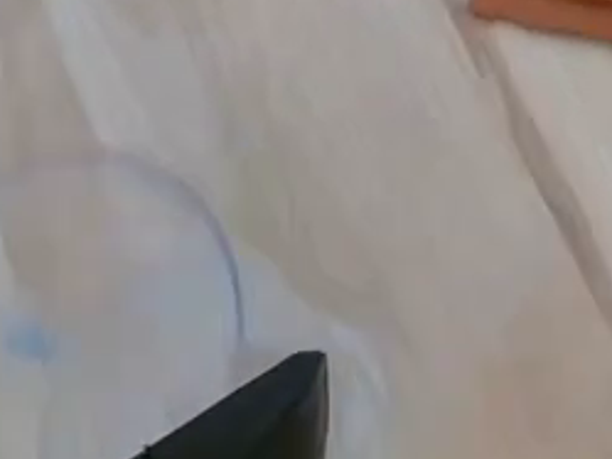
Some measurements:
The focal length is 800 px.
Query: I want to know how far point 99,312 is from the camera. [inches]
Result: 12 in
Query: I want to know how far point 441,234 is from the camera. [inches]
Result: 11 in
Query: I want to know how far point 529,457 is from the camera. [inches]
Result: 10 in
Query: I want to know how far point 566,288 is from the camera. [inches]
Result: 10 in
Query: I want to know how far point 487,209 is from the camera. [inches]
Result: 11 in
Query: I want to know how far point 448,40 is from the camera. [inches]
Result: 11 in
